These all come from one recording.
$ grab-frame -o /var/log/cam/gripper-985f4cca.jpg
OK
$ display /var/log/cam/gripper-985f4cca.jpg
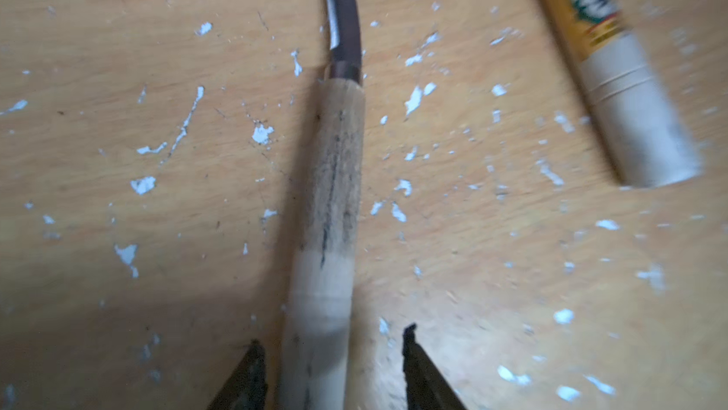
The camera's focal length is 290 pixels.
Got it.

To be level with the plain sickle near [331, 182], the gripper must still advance 3.4 cm.
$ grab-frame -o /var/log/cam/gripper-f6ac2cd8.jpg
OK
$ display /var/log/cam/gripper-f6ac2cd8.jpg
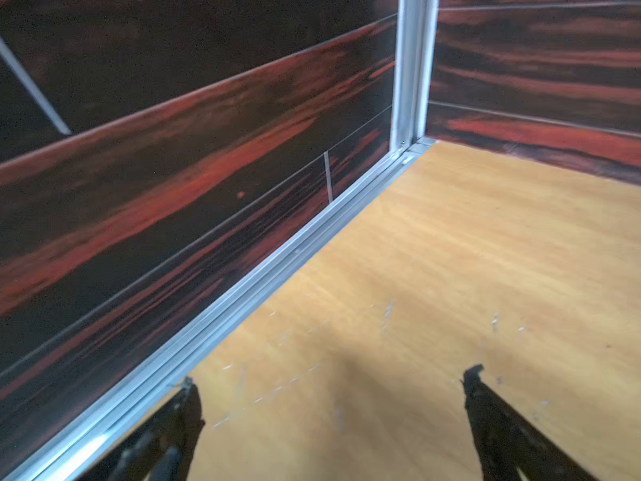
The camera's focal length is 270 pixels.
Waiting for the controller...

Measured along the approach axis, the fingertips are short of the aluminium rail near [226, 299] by 16.8 cm.
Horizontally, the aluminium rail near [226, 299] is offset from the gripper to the left.
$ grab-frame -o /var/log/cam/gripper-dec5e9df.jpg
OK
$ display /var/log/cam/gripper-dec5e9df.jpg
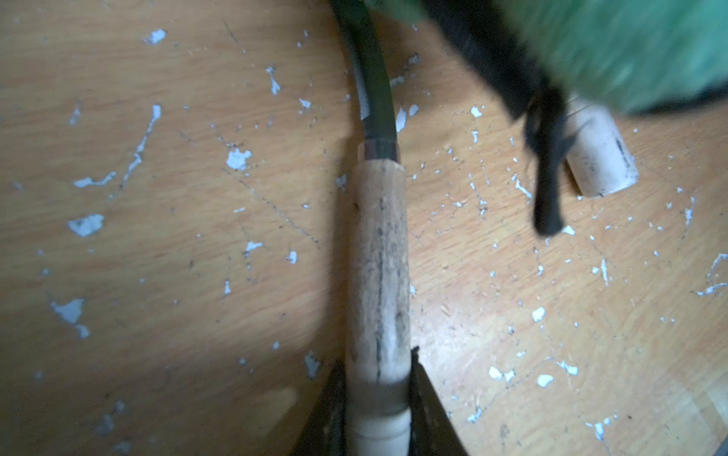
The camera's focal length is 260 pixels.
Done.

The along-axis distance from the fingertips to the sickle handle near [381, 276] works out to 0.7 cm.
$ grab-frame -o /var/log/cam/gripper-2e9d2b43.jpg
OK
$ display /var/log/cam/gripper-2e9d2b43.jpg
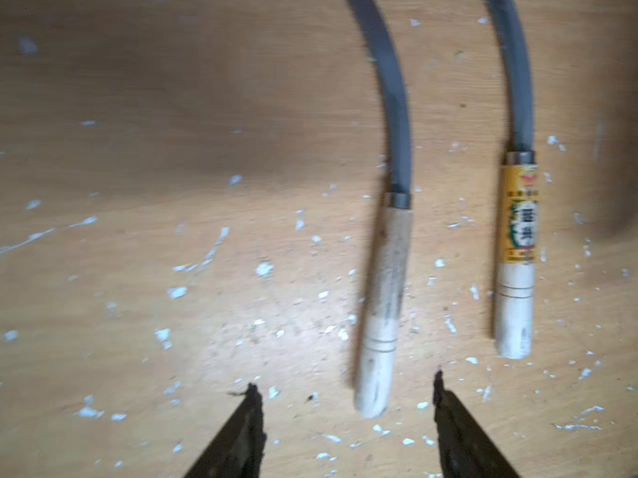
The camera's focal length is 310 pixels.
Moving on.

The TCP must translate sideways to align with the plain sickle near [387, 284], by 2.7 cm right.
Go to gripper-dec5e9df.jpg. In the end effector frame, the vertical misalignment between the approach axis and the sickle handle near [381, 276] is 3.7 cm up.
